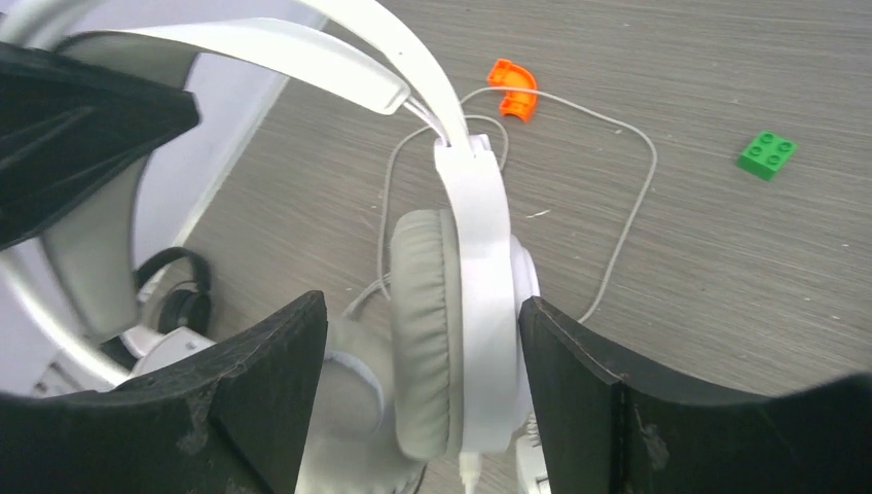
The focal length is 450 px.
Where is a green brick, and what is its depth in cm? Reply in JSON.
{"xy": [770, 149], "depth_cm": 39.7}
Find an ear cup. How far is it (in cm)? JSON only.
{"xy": [425, 257], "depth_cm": 15.1}
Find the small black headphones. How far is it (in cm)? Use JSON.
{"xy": [186, 304], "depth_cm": 49.2}
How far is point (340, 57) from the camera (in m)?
0.130
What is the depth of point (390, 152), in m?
0.550
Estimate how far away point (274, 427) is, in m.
0.102
